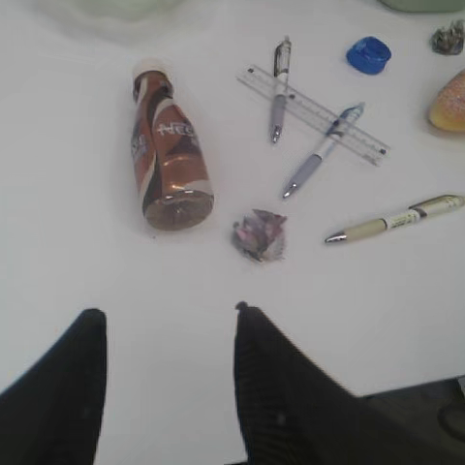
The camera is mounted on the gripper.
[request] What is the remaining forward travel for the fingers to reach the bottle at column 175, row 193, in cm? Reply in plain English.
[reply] About 23.1 centimetres, forward only.
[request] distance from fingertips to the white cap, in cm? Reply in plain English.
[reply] About 36.0 centimetres.
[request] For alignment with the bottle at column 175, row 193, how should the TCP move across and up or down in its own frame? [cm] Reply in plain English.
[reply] Move 0.6 centimetres to the right and 3.6 centimetres down.
